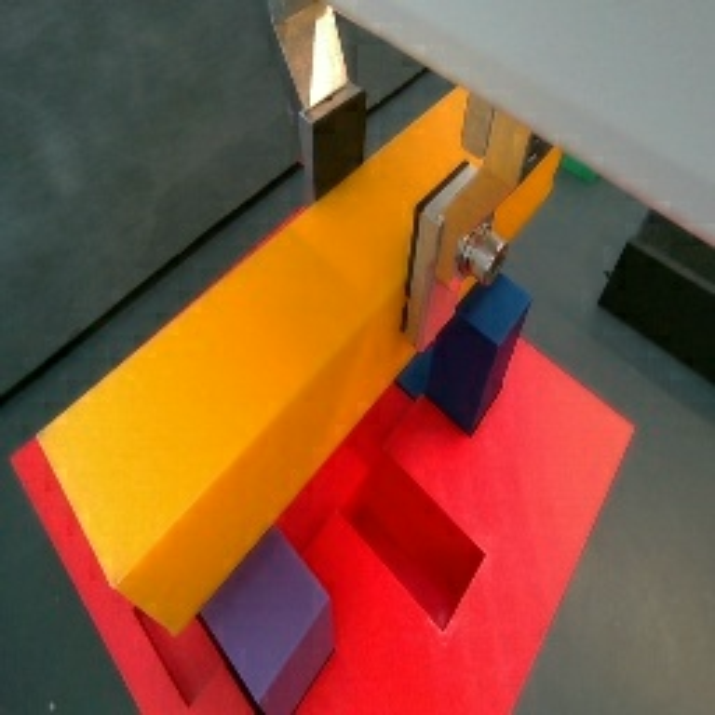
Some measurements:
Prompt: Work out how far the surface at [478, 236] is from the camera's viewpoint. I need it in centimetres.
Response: 11 centimetres

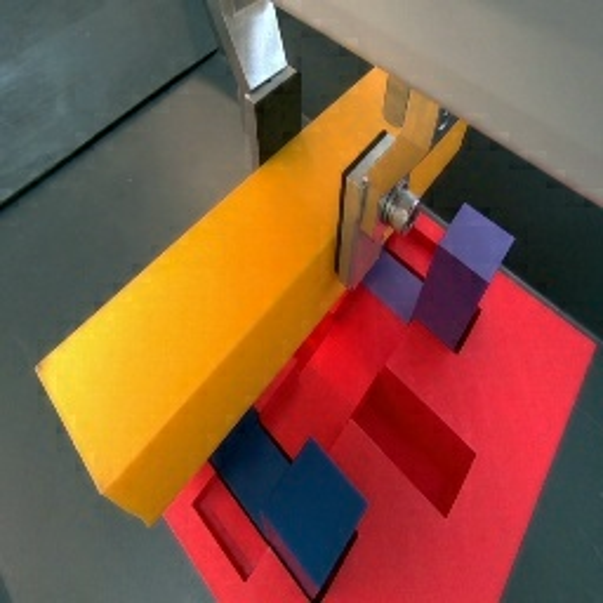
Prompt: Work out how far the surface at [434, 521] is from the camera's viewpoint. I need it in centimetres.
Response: 19 centimetres

